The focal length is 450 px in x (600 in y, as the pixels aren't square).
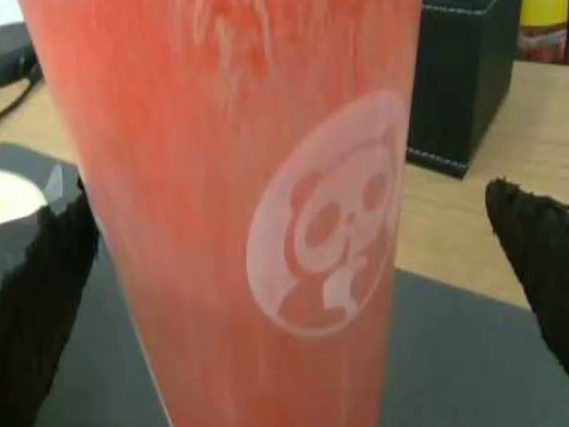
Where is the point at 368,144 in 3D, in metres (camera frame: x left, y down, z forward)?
(-0.014, -0.009, 0.076)

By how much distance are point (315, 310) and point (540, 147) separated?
31.2 centimetres

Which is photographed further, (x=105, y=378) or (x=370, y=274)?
(x=105, y=378)

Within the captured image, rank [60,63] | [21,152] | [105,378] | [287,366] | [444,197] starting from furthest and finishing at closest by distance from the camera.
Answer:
[21,152] > [444,197] > [105,378] > [287,366] > [60,63]

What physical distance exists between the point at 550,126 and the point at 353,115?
0.343m

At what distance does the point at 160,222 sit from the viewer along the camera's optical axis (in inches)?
2.89

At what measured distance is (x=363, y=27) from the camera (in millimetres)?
66

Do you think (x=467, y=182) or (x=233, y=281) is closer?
(x=233, y=281)

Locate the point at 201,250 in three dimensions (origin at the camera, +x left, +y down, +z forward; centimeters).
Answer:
(1.4, 0.4, 7.4)

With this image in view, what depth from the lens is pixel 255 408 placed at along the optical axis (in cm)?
9.3

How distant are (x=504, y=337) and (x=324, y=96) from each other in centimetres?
19.5

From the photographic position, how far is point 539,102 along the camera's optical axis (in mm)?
381

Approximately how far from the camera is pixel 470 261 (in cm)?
26.4

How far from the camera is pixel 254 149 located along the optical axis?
0.067 meters

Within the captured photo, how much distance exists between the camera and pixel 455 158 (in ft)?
1.043

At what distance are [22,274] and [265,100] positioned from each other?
5.2cm

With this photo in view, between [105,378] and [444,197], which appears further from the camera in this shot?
[444,197]

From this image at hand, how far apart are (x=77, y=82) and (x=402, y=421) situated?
6.91 inches

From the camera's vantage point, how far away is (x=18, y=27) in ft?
1.948

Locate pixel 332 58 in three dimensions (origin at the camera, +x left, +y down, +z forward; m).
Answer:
(-0.007, -0.017, 0.065)

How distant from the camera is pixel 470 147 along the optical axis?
0.315 m

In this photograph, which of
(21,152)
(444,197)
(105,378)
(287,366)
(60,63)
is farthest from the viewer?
(21,152)

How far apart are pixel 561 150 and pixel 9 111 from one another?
520mm
